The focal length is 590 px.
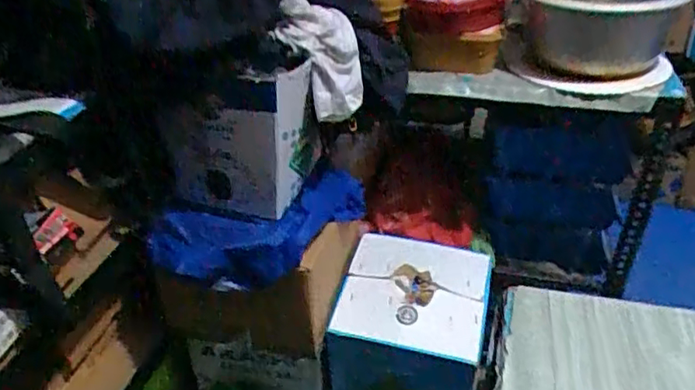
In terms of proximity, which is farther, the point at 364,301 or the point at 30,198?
the point at 364,301

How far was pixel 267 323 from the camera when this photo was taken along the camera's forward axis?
960 mm

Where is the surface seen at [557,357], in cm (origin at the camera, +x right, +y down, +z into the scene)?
(16.9, 13.1, 47.8)

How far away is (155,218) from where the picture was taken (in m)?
0.85

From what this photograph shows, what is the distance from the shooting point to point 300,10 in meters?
0.77

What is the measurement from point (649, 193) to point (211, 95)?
748 mm

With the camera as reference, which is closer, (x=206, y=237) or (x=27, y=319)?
(x=27, y=319)

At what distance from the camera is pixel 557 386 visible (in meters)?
0.45

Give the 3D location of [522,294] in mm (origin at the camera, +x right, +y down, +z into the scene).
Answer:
(159, 91, 541)

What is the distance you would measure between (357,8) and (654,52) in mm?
505

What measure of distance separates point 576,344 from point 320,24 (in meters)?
0.52

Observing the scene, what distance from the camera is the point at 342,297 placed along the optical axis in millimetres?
1003

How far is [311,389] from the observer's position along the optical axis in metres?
1.06

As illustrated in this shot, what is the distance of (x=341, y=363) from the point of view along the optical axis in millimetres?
1018

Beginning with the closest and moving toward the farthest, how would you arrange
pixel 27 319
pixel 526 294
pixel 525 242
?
pixel 526 294
pixel 27 319
pixel 525 242

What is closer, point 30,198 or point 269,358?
point 30,198

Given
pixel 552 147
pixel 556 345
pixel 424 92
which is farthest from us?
pixel 552 147

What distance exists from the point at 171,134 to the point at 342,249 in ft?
1.23

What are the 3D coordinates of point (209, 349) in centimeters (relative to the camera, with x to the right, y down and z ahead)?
(-23.9, 26.7, 102.9)

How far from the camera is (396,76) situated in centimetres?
95.2

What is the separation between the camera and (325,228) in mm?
940

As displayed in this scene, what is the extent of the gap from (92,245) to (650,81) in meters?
0.85

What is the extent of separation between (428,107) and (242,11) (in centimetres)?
40.5
